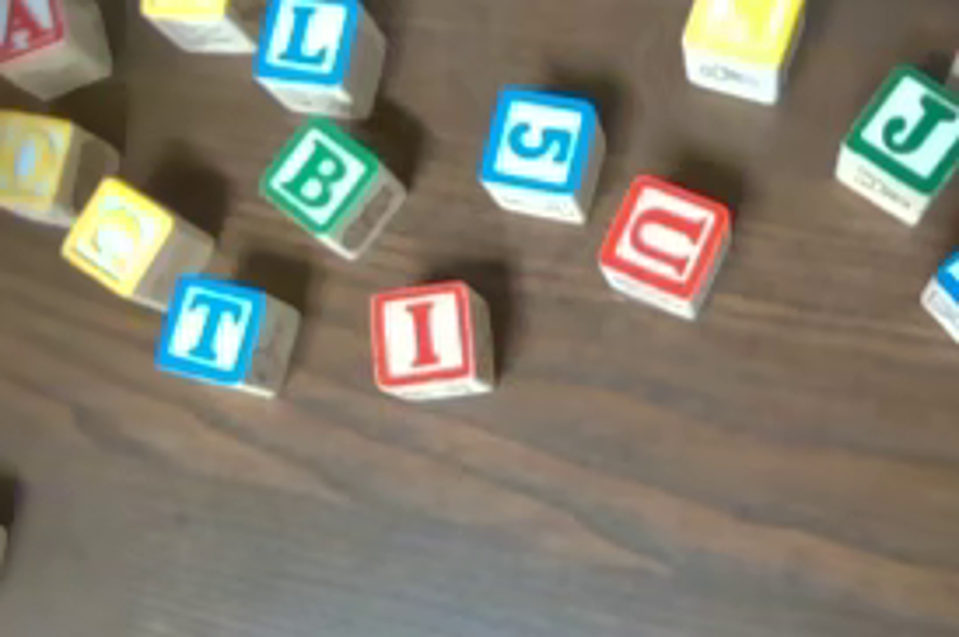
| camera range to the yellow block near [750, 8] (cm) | 33.4 |
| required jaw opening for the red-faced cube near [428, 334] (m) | 0.035 |
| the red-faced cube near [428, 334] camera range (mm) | 337 |
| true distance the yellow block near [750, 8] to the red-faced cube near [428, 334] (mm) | 135 |
